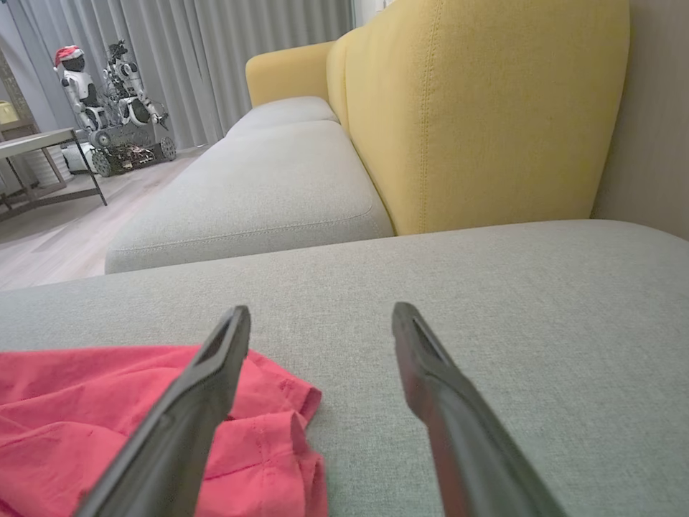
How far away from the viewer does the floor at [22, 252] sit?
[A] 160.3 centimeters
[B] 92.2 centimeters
A
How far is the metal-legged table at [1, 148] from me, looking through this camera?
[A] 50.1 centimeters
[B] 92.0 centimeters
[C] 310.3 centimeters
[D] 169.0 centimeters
D
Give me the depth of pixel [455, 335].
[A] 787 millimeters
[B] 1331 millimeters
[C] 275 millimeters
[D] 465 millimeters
C
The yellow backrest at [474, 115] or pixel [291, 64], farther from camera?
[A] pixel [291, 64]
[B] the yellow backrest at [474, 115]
A
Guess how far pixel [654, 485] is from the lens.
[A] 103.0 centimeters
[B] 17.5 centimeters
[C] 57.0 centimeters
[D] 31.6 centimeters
B
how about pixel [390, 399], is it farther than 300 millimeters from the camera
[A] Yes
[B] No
B
